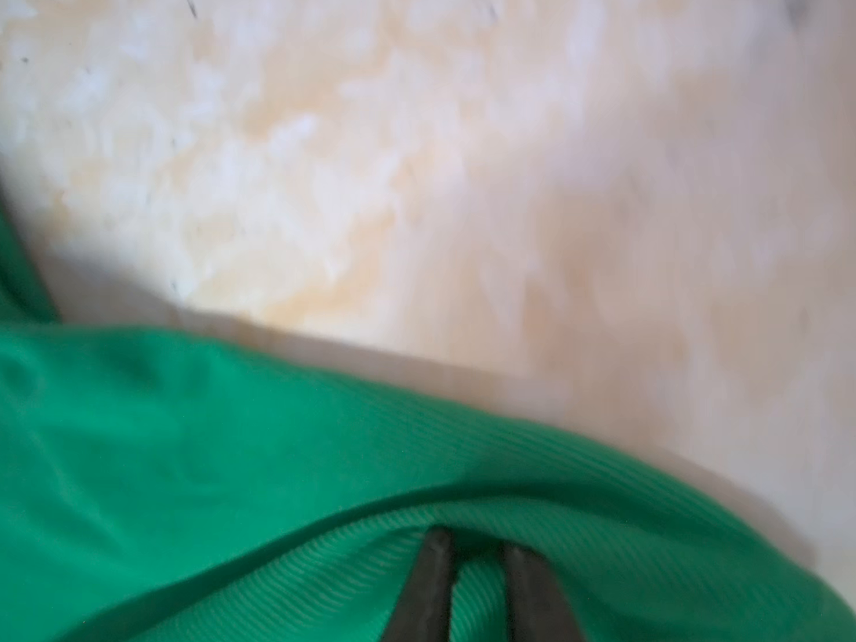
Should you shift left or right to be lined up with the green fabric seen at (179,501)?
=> left
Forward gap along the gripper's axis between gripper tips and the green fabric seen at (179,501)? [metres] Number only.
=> 0.016
